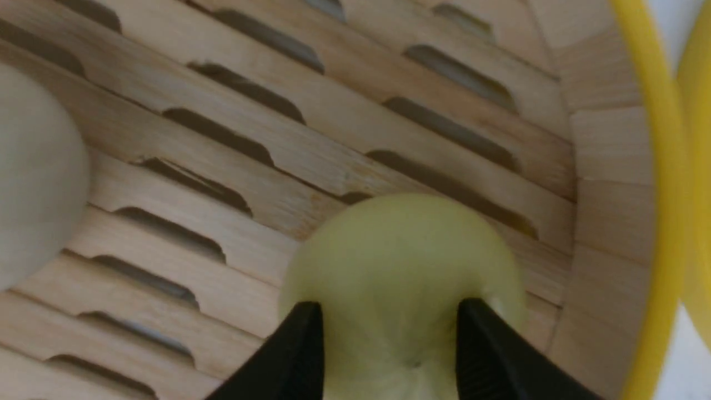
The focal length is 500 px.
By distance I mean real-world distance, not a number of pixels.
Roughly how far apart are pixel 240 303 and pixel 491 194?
7.5 cm

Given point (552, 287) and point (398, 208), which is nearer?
point (398, 208)

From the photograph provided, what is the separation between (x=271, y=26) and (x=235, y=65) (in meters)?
0.014

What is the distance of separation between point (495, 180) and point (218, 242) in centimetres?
7.7

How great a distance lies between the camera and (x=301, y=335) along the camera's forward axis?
0.319 feet

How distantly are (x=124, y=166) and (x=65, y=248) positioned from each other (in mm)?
25

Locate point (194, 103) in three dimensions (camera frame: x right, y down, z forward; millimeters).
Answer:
(-44, -27, 130)

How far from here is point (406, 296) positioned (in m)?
0.112

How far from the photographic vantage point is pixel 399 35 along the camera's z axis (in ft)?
0.441

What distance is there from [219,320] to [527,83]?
0.342 feet

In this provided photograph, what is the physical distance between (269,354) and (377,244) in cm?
3.6

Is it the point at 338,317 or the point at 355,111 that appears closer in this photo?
the point at 338,317

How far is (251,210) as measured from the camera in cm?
13.3

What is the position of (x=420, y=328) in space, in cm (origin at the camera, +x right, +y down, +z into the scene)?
(1.2, 2.6, 11.2)

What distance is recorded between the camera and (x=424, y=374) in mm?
113

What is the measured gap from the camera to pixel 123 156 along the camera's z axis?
12.9cm

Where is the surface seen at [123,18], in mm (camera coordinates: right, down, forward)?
(-61, -48, 127)

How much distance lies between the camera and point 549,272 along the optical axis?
145mm

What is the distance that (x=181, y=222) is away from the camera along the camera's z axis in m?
0.131

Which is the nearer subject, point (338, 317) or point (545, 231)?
point (338, 317)

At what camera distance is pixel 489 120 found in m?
0.139
